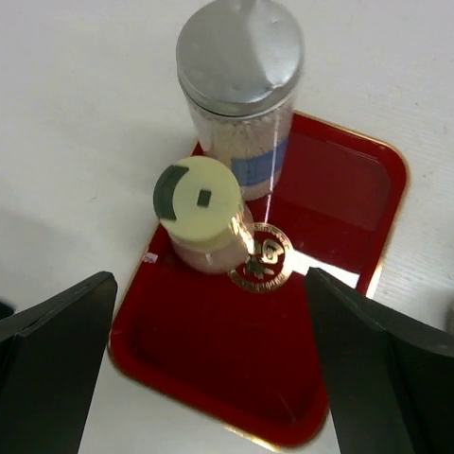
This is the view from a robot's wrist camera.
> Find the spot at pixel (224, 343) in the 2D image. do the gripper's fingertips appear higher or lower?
higher
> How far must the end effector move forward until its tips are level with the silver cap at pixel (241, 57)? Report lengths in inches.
3.2 inches
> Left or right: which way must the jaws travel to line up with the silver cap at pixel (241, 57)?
right
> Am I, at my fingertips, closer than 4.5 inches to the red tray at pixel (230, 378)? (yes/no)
no
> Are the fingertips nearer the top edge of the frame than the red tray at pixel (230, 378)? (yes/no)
yes
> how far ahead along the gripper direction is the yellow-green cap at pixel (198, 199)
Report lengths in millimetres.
58 millimetres
